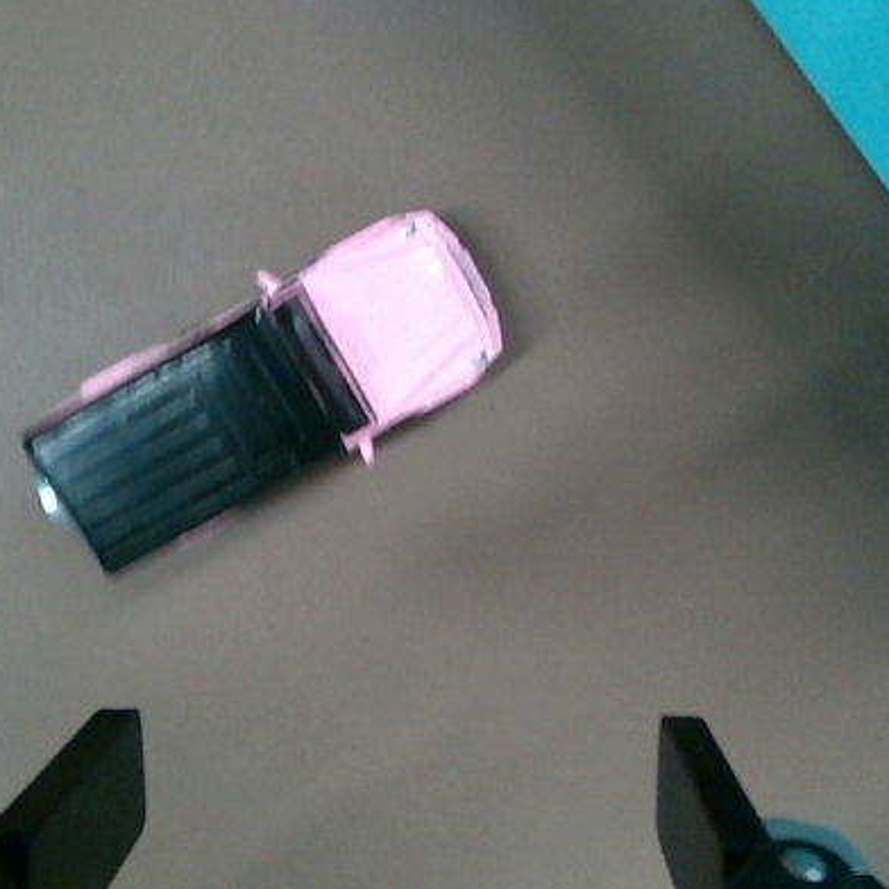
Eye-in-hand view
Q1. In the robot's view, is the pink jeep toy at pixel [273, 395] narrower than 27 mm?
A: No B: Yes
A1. A

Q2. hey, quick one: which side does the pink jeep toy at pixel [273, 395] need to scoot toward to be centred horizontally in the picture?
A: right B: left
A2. A

